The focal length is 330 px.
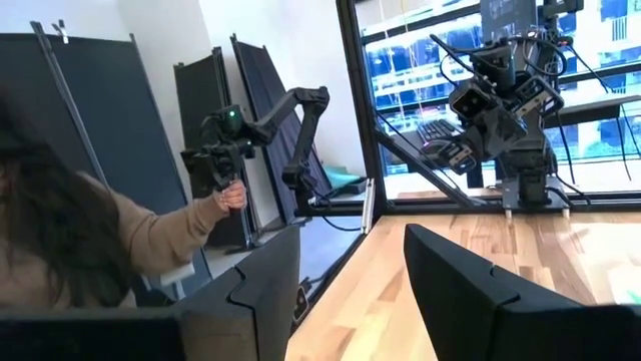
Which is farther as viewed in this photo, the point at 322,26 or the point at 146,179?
the point at 322,26

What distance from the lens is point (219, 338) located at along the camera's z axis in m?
0.044

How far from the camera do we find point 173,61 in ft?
8.865

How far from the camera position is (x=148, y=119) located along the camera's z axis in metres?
2.180

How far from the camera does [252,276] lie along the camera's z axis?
0.069m

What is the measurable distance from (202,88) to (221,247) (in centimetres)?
137.3

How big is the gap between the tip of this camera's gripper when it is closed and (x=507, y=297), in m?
0.054

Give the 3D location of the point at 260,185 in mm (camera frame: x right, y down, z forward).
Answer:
(-631, 45, 3122)

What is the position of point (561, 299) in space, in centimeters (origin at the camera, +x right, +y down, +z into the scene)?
(4.4, 2.2, 6.0)

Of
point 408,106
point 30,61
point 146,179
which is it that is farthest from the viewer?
point 408,106

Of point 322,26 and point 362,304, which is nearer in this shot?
point 362,304

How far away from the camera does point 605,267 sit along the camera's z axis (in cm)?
49.6

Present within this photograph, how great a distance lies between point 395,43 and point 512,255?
309.9cm

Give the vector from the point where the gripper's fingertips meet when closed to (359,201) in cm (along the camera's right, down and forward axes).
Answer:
(8.5, 4.2, 84.7)

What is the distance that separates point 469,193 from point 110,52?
7.554 ft

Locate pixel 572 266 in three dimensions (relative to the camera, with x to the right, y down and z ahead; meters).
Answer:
(0.393, 0.137, 0.514)

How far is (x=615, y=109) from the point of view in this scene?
39.84 inches

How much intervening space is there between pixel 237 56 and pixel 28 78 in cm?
138.4

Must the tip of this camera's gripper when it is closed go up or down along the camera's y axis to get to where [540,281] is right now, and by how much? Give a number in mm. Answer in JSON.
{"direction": "down", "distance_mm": 137}

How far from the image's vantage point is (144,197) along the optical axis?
2.051m

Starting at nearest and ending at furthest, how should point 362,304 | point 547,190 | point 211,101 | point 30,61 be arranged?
point 362,304 < point 547,190 < point 30,61 < point 211,101

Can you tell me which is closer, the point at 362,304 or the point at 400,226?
the point at 362,304

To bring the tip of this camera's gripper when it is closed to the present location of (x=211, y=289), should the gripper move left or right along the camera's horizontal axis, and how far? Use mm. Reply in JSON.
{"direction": "left", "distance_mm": 33}

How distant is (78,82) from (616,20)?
401.8cm

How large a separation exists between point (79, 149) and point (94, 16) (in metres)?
1.206

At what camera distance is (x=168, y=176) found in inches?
88.36

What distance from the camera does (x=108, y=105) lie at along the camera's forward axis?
1959 mm
